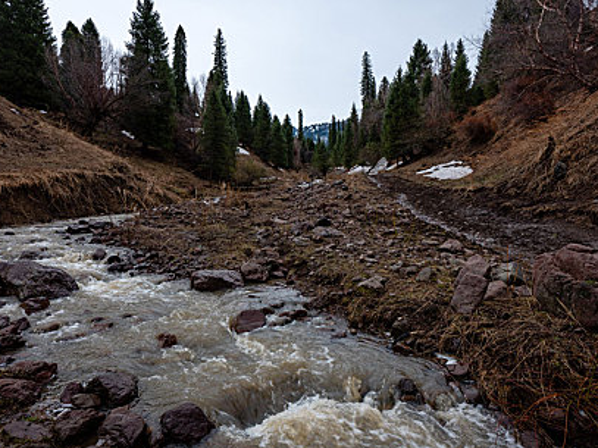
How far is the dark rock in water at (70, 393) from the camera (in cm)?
252.7
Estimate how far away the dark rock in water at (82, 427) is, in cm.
218.8
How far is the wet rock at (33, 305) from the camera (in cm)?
410.4
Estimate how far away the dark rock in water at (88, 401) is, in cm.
243.9
